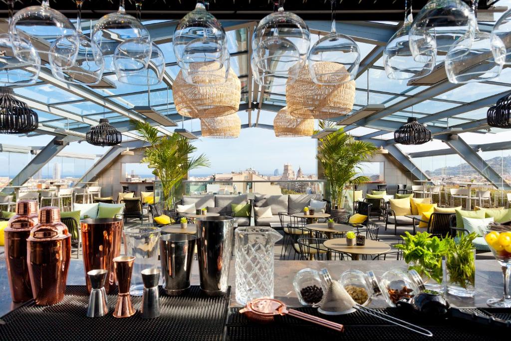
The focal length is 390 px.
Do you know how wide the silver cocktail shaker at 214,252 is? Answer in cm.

approximately 7.4 centimeters

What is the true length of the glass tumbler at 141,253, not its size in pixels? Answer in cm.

approximately 15.0 centimeters

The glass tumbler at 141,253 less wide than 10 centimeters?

yep

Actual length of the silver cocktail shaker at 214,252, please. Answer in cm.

approximately 17.6 centimeters

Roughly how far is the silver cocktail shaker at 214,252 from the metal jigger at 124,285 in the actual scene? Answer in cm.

approximately 20.3 centimeters

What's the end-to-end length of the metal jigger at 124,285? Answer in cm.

approximately 12.2 centimeters

